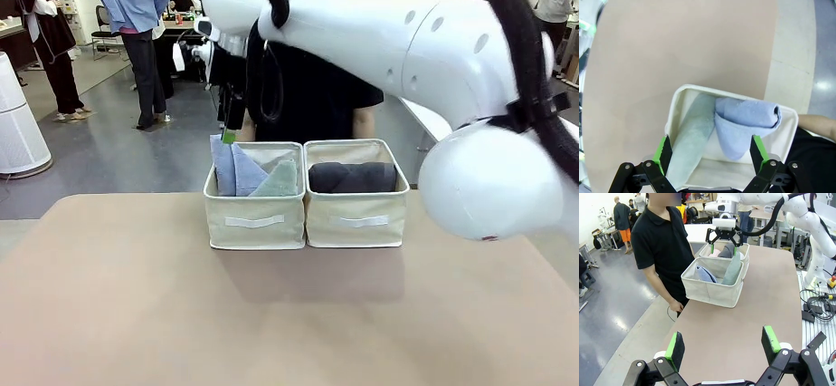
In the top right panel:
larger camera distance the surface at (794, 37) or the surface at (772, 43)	the surface at (794, 37)
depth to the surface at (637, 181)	8.7 centimeters
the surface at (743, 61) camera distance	40.6 centimeters
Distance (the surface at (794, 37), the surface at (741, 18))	130.6 centimeters
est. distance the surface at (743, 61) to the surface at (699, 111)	19.6 centimeters
